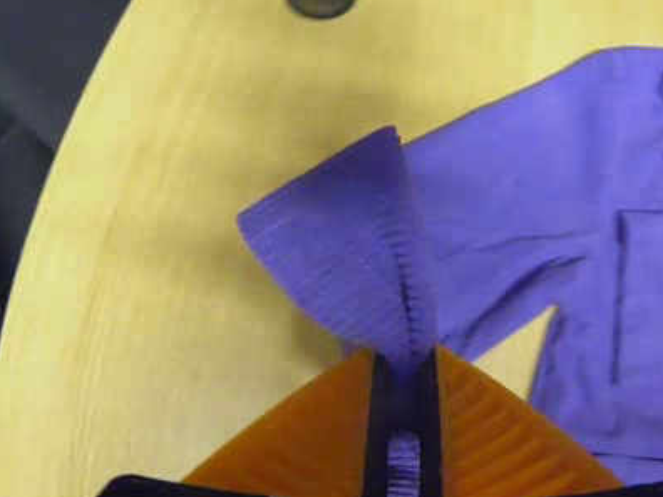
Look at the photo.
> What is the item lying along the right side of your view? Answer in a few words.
A purple garment, like a shirt
> how far between the spot at (x=221, y=4) and the spot at (x=570, y=44)
Report lengths in centimeters. Digits only.
27.7
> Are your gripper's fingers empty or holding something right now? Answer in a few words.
Holding some fabric
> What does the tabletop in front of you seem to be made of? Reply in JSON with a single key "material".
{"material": "wood"}
